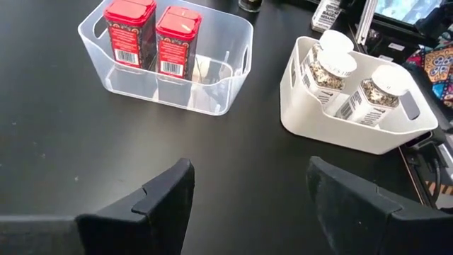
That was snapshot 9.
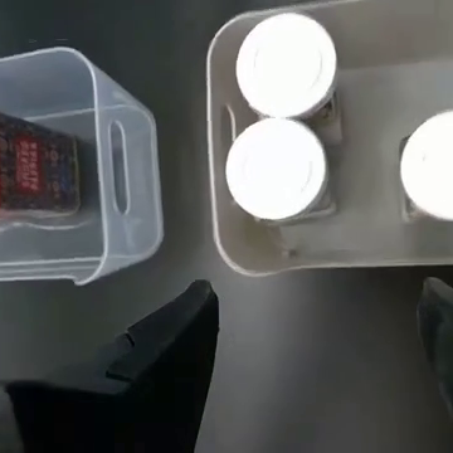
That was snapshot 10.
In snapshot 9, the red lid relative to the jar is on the left.
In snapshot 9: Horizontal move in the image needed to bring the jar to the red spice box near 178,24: left.
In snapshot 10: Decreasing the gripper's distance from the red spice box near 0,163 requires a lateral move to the left.
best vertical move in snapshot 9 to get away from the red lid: down
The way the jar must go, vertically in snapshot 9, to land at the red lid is up.
